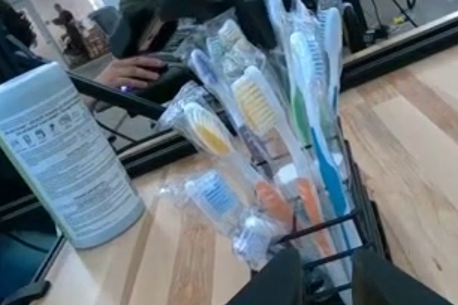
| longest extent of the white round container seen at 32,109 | 21.3cm |
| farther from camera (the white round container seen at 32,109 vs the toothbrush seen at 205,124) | the white round container |
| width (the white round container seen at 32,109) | 10.0cm |
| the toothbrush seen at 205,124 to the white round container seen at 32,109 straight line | 39.2cm |
